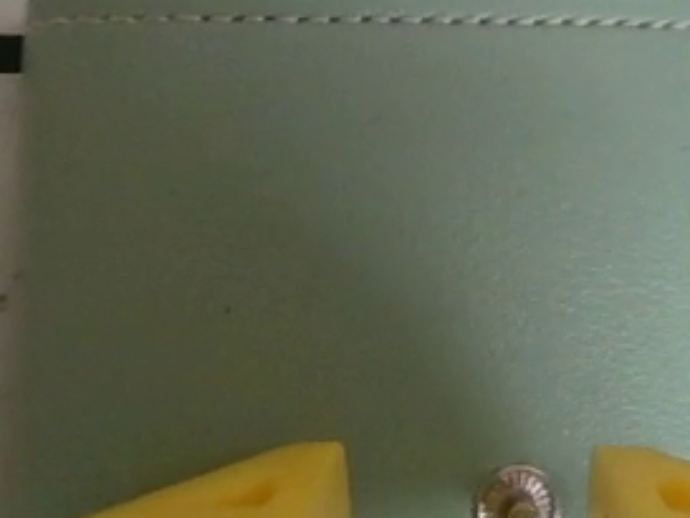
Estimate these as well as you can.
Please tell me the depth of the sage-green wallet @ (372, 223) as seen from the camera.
Around 10.0 cm
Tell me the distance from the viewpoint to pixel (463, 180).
Around 10.0 cm
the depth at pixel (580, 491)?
Around 10.4 cm
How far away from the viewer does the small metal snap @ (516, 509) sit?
Around 10.4 cm
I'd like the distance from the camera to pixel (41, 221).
Around 10.0 cm
